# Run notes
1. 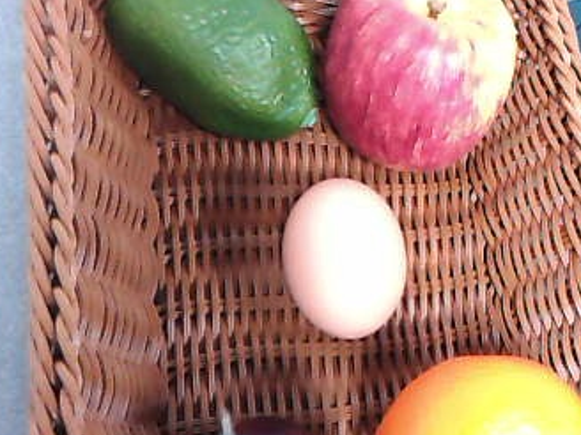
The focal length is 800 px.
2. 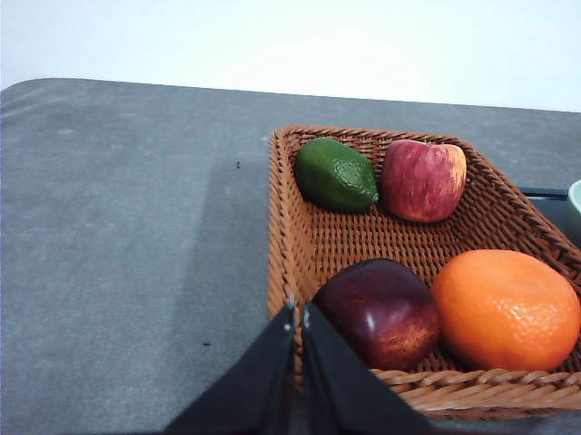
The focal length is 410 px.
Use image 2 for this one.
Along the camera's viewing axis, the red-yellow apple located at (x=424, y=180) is 33.3 centimetres out.
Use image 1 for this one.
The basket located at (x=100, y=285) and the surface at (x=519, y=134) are 17.1 centimetres apart.
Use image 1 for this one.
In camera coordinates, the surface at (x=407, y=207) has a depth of 33.0 centimetres.
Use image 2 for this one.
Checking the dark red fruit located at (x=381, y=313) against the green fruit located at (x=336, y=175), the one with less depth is the dark red fruit.
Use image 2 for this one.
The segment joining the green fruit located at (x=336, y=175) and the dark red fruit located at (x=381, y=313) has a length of 17.1 centimetres.
